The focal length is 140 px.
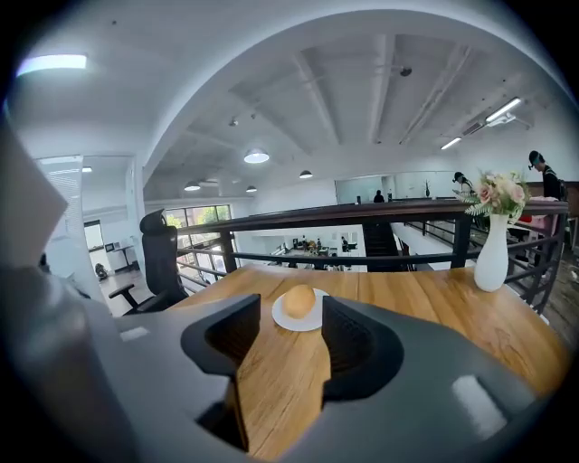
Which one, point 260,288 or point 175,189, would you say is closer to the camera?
point 260,288

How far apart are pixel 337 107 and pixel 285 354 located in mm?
4644

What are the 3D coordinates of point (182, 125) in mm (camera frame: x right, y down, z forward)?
(-1220, -1170, 1051)

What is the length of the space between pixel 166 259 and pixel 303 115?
4.454 m

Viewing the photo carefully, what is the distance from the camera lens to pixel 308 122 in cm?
360.0

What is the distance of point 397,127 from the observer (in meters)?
3.165

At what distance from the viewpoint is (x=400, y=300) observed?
0.866ft

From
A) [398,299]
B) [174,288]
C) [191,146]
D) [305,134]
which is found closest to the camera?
[398,299]

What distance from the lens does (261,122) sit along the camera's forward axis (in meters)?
3.140

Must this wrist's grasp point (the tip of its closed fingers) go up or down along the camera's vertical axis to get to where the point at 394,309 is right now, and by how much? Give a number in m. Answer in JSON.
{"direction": "down", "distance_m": 0.134}

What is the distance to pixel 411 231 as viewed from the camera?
305.0 cm

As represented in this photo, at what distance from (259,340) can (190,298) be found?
32.5 cm

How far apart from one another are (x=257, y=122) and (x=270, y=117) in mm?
402

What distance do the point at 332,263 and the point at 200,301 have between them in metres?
0.535

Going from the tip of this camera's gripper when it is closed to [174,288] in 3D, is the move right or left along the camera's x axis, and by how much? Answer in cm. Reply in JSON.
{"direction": "left", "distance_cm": 82.2}

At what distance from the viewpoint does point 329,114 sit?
125.17 inches

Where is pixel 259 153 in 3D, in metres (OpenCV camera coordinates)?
(-0.644, -1.534, 2.490)

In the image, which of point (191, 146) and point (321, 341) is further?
point (191, 146)

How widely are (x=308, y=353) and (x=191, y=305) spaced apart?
38.5cm

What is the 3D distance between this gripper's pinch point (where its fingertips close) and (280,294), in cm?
31.8

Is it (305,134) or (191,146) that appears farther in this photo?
(305,134)

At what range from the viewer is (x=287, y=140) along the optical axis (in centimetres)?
433.1

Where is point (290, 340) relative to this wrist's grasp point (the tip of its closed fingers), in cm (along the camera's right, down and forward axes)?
(0.6, 16.8, 12.0)

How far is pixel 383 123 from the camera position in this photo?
312.5 centimetres

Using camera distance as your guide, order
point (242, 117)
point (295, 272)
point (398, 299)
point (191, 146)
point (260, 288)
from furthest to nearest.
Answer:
point (191, 146) > point (242, 117) > point (295, 272) > point (260, 288) > point (398, 299)

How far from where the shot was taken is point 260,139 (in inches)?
156.28

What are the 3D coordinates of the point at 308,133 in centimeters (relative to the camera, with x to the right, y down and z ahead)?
(62.5, -340.1, 420.6)
